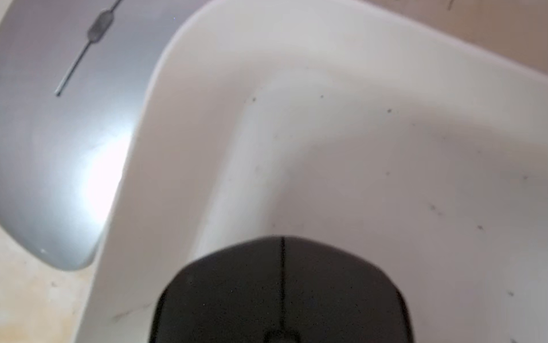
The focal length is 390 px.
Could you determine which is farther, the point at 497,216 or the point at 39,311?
the point at 39,311

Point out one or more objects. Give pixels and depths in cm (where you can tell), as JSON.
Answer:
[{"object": "black mouse", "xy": [281, 326]}, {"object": "storage box", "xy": [496, 237], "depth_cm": 10.5}]

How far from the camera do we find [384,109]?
0.356 feet

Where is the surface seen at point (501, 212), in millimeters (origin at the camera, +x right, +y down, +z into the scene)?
(62, 11, 104)

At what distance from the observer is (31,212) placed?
11.5 centimetres

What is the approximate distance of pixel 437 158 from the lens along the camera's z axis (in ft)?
0.35

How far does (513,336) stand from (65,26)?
146 mm

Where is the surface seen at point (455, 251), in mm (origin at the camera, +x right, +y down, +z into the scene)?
(50, 21, 106)

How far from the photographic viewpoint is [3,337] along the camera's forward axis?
13.9cm

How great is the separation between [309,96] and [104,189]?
0.207ft

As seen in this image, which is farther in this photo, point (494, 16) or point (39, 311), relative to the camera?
point (39, 311)

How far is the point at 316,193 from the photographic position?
112 mm

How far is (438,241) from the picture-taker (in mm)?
107

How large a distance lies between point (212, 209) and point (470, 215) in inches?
2.91

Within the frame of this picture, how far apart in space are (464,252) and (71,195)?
112 millimetres

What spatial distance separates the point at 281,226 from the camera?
114mm

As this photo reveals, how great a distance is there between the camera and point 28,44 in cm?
10.8
